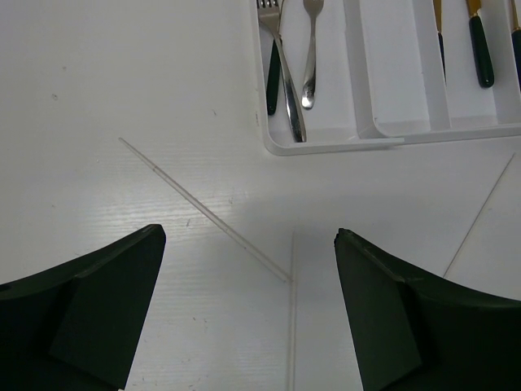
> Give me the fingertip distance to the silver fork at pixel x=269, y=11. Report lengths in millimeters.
The silver fork at pixel x=269, y=11 is 290 millimeters away.
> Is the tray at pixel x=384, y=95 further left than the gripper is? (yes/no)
No.
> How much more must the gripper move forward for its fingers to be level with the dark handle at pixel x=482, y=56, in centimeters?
26.3 centimeters or so.
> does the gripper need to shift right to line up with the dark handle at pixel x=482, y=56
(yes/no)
Yes.
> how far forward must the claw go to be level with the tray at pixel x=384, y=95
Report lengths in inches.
The tray at pixel x=384, y=95: 9.0 inches.
